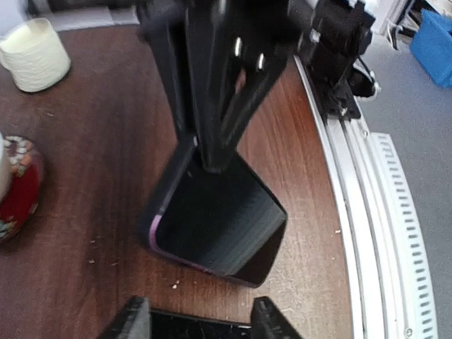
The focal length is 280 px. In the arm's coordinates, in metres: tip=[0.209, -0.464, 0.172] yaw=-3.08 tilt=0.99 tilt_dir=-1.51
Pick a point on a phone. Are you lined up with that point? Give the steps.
Phone: at (217, 224)
Going straight down, the gripper lands at: (199, 317)
Error right in the image ≈ 0.009 m
Error up in the image ≈ 0.053 m
Image right, in the arm's axes = (cos(yaw), sin(yaw)) = (cos(-3.08), sin(-3.08)) = (-0.998, -0.062)
Image up, in the arm's axes = (-sin(yaw), cos(yaw)) = (0.062, -0.998)
Move = error right × image right + error up × image up = 0.009 × (-0.998, -0.062) + 0.053 × (0.062, -0.998) = (-0.006, -0.053) m
New position = tip + move = (0.209, -0.464) + (-0.006, -0.053) = (0.203, -0.517) m
Length of the move = √((-0.006)² + (-0.053)²) = 0.053 m
Lined up (within 0.02 m)? 0.053 ≥ 0.02, so no
